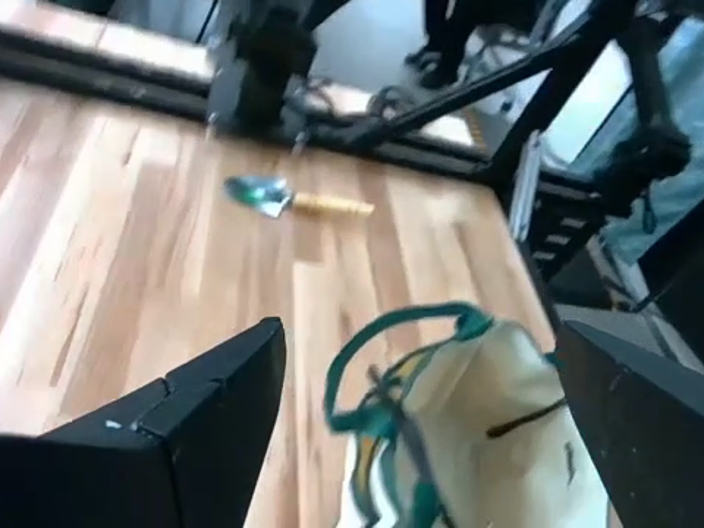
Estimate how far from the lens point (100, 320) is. 15.6 inches
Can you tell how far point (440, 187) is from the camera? 27.3 inches
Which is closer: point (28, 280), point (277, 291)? Point (28, 280)
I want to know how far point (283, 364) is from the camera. 4.3 inches
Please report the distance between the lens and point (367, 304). 19.7 inches
